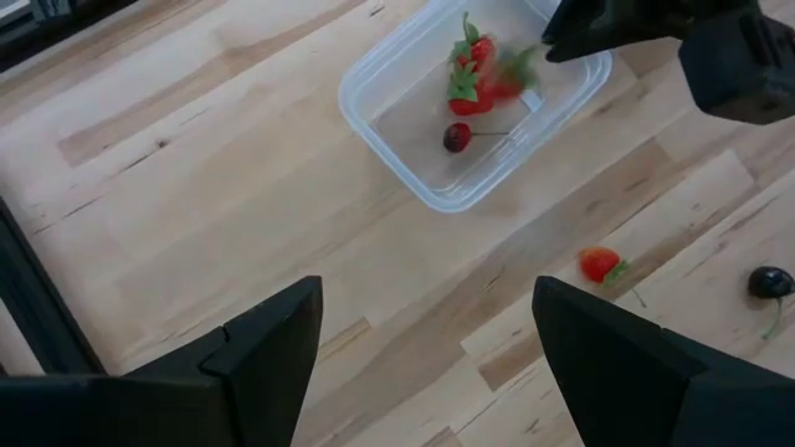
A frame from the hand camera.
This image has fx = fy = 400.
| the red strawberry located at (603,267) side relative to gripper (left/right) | right |
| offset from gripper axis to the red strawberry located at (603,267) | right by 14.1 cm / down by 7.5 cm |
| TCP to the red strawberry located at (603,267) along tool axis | 17.5 cm |
